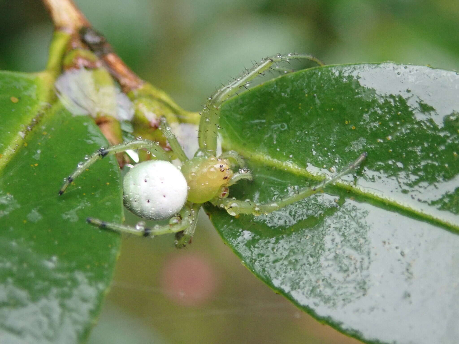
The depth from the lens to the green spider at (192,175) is 4.1 centimetres.
